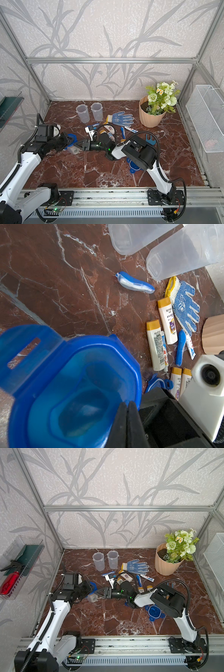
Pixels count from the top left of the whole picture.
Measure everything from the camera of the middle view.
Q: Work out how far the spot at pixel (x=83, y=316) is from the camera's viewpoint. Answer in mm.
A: The camera is 229 mm from the spot at pixel (x=83, y=316).
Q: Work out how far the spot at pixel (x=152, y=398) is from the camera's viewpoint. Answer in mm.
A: The camera is 148 mm from the spot at pixel (x=152, y=398).
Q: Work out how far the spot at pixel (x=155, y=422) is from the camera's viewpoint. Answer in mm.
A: The camera is 162 mm from the spot at pixel (x=155, y=422).
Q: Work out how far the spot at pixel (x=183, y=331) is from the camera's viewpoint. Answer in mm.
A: The camera is 383 mm from the spot at pixel (x=183, y=331).
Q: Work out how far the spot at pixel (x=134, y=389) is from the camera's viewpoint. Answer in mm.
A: The camera is 105 mm from the spot at pixel (x=134, y=389).
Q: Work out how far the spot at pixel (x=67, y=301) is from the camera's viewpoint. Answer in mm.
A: The camera is 215 mm from the spot at pixel (x=67, y=301).
